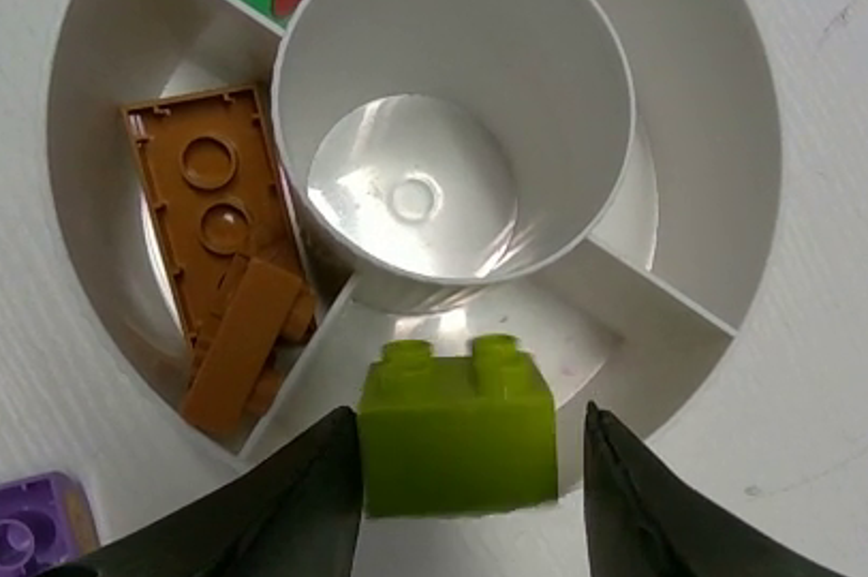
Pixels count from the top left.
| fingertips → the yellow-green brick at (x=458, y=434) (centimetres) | 1.3 |
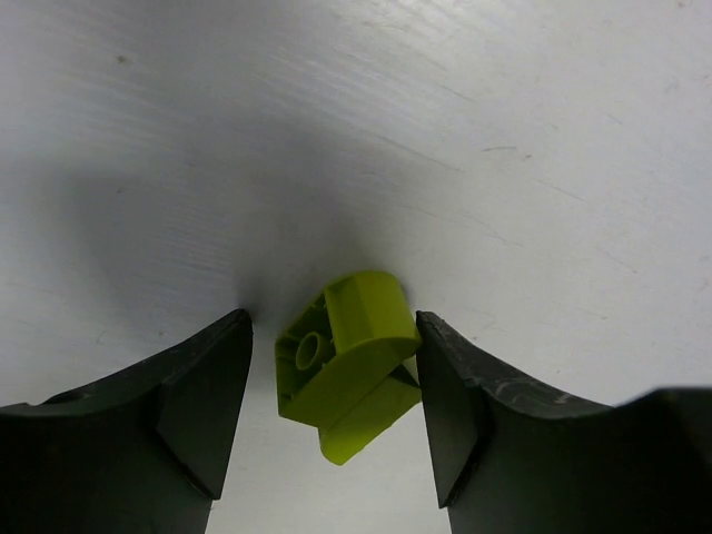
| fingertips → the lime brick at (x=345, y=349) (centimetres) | 2.8 |
